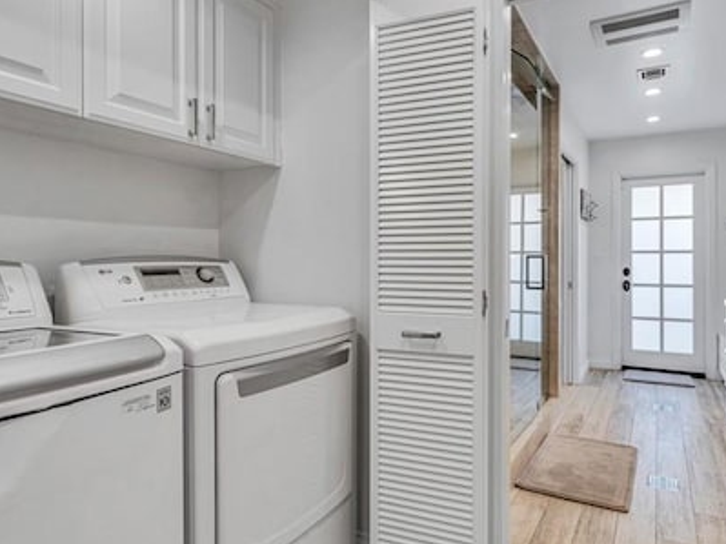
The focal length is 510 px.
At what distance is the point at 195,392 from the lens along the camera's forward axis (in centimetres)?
134

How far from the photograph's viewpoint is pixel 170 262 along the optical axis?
1.97 m

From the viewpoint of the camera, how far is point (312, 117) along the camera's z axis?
6.83 feet

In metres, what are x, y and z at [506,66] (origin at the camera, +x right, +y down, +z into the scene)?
(0.50, -0.70, 1.70)

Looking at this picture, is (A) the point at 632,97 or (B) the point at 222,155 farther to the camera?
(A) the point at 632,97

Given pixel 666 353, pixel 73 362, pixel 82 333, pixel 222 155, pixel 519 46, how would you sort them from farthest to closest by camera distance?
1. pixel 666 353
2. pixel 519 46
3. pixel 222 155
4. pixel 82 333
5. pixel 73 362

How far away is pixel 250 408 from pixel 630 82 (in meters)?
3.63

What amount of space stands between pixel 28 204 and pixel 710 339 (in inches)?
219

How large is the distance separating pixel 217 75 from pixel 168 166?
1.49ft

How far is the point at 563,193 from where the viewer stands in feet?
14.4

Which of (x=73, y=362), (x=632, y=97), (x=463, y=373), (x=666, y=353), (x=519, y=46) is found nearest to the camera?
(x=73, y=362)

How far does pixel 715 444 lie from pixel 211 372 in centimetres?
326

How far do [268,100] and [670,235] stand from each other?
15.2 feet

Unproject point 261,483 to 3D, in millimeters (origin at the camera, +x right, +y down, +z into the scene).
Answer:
(-283, 600, 1488)

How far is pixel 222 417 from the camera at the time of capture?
1.38 meters

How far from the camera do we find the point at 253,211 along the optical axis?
2229 millimetres

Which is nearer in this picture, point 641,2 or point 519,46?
point 641,2

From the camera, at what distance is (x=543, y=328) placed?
413cm

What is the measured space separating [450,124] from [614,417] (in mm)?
3019

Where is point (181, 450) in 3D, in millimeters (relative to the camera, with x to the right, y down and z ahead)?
(-444, 441, 1311)

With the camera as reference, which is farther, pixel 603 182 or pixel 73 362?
pixel 603 182

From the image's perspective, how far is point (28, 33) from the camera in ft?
4.51

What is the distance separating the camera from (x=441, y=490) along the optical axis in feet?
5.52
